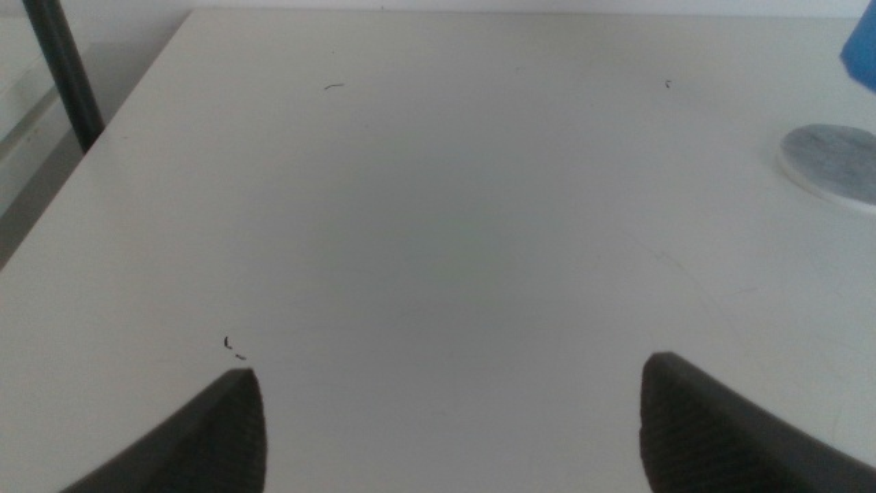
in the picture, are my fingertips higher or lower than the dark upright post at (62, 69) lower
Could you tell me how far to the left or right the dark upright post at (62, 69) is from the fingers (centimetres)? 22.8 centimetres to the left
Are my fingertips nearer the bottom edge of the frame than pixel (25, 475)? no
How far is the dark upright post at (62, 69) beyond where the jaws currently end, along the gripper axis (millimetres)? 285 millimetres
